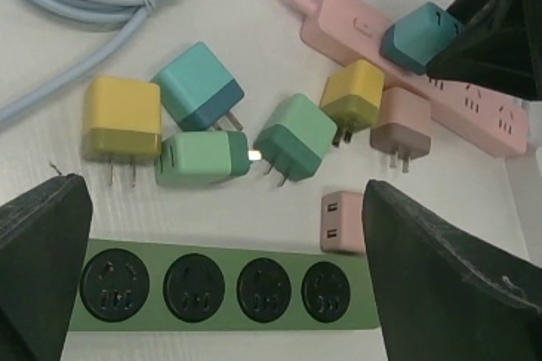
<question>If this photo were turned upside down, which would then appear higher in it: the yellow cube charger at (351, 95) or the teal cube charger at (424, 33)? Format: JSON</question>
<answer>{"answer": "the yellow cube charger"}</answer>
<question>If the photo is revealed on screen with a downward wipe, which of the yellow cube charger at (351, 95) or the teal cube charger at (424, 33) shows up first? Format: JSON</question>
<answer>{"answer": "the teal cube charger"}</answer>
